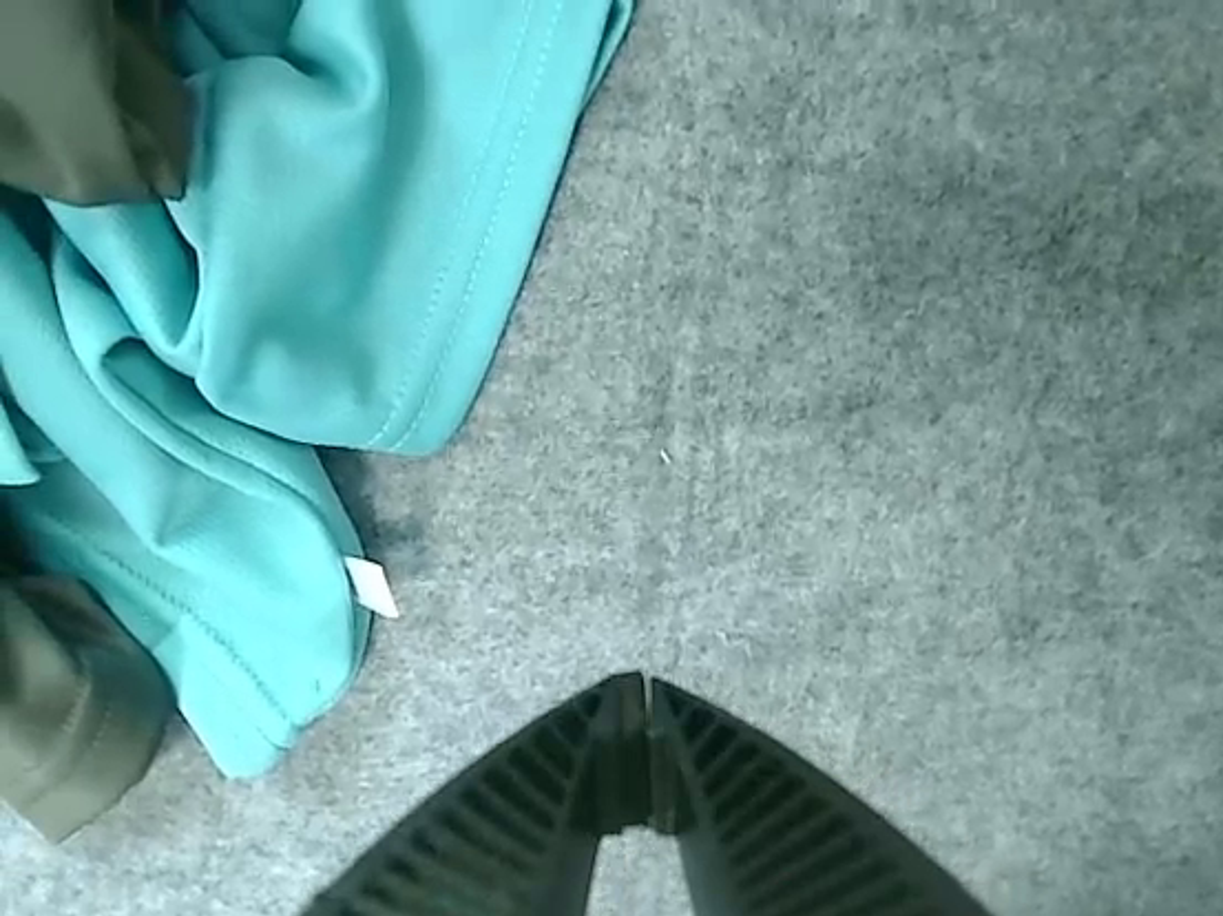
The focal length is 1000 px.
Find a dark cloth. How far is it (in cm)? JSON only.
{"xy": [67, 709], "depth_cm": 21.3}
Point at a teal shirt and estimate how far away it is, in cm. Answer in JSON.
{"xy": [335, 246], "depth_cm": 19.6}
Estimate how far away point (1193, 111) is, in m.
0.202
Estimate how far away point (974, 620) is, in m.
0.229
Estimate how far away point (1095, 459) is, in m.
0.220
